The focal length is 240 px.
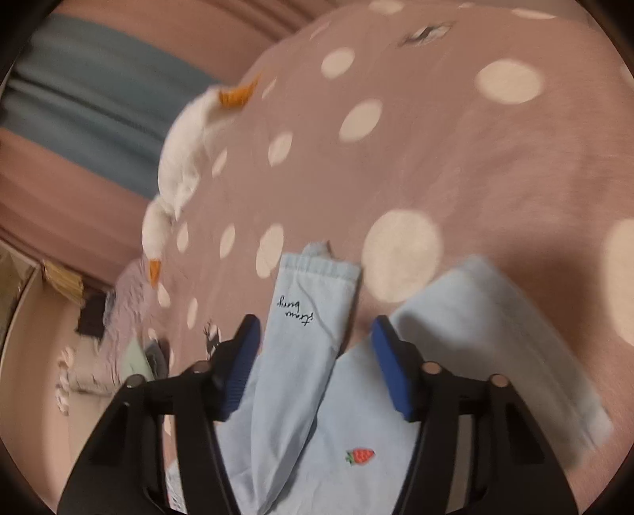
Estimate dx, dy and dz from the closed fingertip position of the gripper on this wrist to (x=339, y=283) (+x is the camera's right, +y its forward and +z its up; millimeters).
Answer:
(15, 52, 18)

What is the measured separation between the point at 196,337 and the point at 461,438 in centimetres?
47.3

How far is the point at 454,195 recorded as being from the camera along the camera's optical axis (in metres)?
0.14

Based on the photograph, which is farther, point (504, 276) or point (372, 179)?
point (372, 179)

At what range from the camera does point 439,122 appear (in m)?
0.17

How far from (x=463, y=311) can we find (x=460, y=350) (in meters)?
0.02

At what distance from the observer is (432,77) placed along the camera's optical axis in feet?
0.60

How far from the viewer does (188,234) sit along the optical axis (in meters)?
0.50

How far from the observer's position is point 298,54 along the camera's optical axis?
386 millimetres

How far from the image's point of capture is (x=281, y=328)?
0.19m

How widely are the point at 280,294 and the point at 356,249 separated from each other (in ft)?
0.24

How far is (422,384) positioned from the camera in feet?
0.23

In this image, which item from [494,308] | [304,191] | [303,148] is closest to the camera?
[494,308]

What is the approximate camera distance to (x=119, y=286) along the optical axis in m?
1.14

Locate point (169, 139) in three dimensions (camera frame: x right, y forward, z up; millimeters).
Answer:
(-449, 566, 360)

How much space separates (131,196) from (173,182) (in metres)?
0.77

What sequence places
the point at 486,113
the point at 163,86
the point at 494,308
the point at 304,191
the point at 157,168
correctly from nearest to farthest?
1. the point at 494,308
2. the point at 486,113
3. the point at 304,191
4. the point at 163,86
5. the point at 157,168

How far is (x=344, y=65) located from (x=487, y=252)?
1.267 feet

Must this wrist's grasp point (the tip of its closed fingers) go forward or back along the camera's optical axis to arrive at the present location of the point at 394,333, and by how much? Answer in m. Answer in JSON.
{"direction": "back", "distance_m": 0.029}

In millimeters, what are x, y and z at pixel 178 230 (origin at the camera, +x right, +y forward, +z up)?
(-355, 539, 71)

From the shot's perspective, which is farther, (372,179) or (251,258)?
(251,258)

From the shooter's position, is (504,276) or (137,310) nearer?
(504,276)

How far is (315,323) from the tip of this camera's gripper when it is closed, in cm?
5.1

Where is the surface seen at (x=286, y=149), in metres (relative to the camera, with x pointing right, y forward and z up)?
(-0.052, 0.370, 0.180)

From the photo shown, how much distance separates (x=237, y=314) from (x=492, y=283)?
30.2cm

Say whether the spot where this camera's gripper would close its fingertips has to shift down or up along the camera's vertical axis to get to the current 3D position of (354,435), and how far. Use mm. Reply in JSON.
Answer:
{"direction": "down", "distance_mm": 80}

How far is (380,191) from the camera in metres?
0.20
